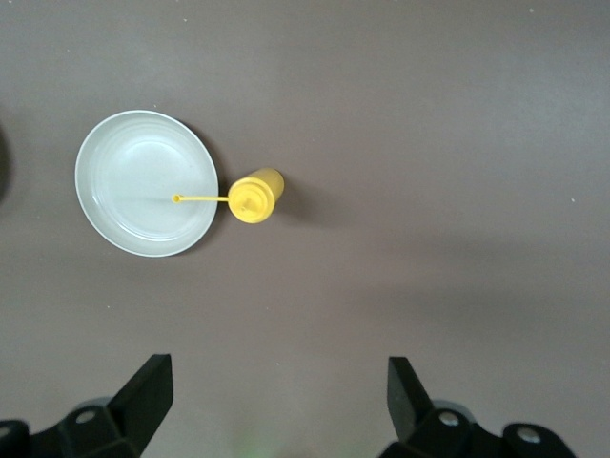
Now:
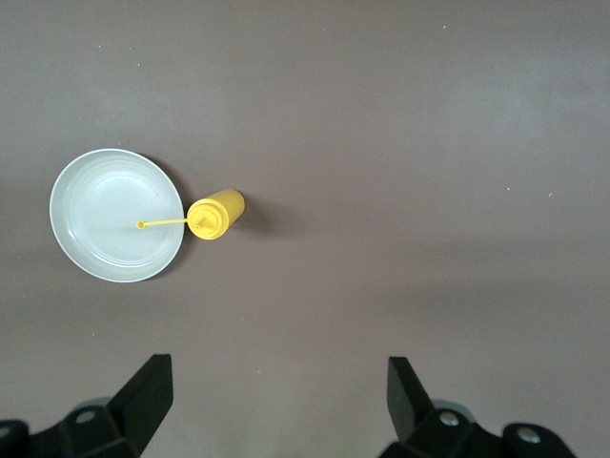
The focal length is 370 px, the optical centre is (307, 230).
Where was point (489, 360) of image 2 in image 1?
[522, 378]
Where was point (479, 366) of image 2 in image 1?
[511, 383]
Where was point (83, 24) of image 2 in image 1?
out of view
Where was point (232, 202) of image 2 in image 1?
[275, 184]
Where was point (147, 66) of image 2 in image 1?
[194, 23]
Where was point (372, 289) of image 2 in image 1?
[409, 291]
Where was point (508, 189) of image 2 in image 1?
[573, 200]
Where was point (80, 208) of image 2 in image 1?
[107, 172]
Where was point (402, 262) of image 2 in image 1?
[445, 266]
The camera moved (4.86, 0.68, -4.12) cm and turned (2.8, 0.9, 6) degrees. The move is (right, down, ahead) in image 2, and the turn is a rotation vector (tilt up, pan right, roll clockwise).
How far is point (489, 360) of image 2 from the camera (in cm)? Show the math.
Match in image 1: (522, 378)
Lens distortion: small
With the camera's turn undone = (522, 378) rotated by (-2.8, -0.9, -6) degrees = (534, 374)
Disparity in x = 534 − 489 = 45 px
Pixels from centre = 534 − 307 = 227 px
Depth = (focal length × move right − pixels from centre × move ahead) / disparity = (370 × 4.86 − 227 × (-4.12)) / 45 = (1798.2 − (-935.24)) / 45 = 2733.44 / 45 = 60.7 cm
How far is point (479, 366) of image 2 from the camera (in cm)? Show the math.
Match in image 1: (511, 383)
Lens distortion: small
With the camera's turn undone = (511, 383) rotated by (-2.8, -0.9, -6) degrees = (523, 381)
Disparity in x = 523 − 479 = 44 px
Pixels from centre = 523 − 307 = 216 px
Depth = (focal length × move right − pixels from centre × move ahead) / disparity = (370 × 4.86 − 216 × (-4.12)) / 44 = (1798.2 − (-889.92)) / 44 = 2688.12 / 44 = 61.1 cm
